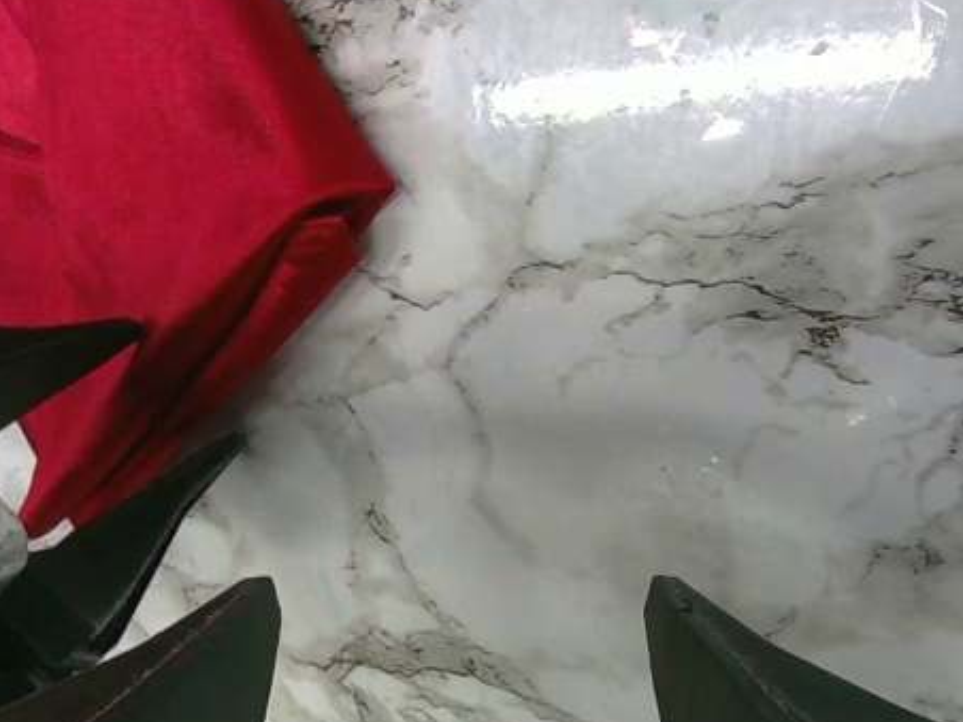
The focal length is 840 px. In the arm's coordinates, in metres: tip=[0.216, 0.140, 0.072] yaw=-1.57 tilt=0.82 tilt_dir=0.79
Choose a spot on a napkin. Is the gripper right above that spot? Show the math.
Napkin: at (105, 162)
Spot straight below the gripper: (624, 502)
Offset right in the picture ≈ -0.186 m
Offset up in the picture ≈ 0.079 m
Picture right, in the arm's axes = (cos(yaw), sin(yaw)) = (cos(-1.57), sin(-1.57)) = (0.001, -1.000)
Picture up, in the arm's axes = (-sin(yaw), cos(yaw)) = (1.000, 0.001)
Move = offset right · picture right + offset up · picture up = -0.186 · (0.001, -1.000) + 0.079 · (1.000, 0.001) = (0.079, 0.186) m
Goal = tip + move = (0.216, 0.140) + (0.079, 0.186) = (0.295, 0.326) m
Length of the move = √(0.079² + 0.186²) = 0.202 m
Lined up (within 0.02 m)? 0.202 ≥ 0.02, so no
